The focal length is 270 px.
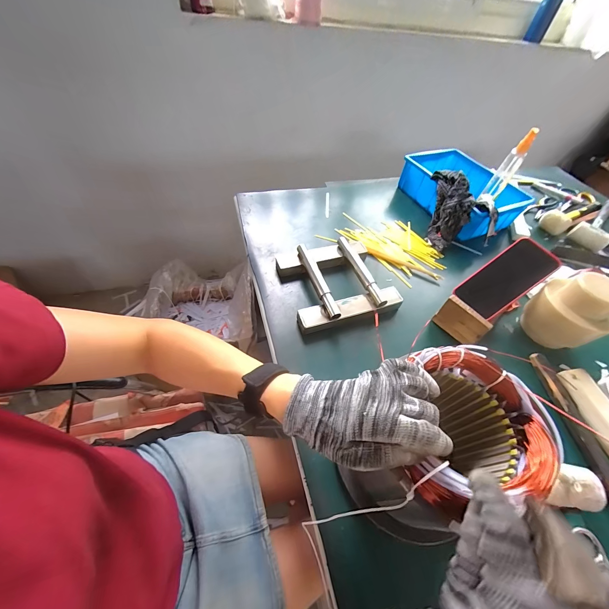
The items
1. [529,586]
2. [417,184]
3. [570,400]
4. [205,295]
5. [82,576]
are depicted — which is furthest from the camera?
[205,295]

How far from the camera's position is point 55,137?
1095 mm

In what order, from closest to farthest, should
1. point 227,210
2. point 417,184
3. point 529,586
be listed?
point 529,586
point 417,184
point 227,210

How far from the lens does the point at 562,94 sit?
121.9cm

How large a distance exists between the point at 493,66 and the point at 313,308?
156.6 cm

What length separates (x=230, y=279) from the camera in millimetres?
1109

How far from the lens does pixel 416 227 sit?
0.759 m

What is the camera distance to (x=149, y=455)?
458 mm

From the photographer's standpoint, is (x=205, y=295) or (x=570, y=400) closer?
(x=570, y=400)

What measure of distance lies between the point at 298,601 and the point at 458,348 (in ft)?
1.636

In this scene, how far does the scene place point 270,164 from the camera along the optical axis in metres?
1.330

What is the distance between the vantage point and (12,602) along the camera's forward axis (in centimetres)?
17.4

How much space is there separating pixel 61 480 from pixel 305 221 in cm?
59.1

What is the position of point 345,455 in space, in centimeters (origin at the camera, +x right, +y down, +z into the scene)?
(3.2, 11.9, 21.4)

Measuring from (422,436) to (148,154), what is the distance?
1.366 metres

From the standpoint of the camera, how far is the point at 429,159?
79.3cm

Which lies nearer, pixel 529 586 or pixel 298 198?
pixel 529 586

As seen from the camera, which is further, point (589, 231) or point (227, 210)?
point (227, 210)

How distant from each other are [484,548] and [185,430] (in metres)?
0.533

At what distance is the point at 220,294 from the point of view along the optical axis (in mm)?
1092

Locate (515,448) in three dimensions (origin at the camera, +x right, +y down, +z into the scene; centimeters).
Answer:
(19.4, 13.2, 24.9)

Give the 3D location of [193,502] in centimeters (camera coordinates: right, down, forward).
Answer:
(-17.6, 31.3, 42.8)

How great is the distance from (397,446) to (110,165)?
1407mm
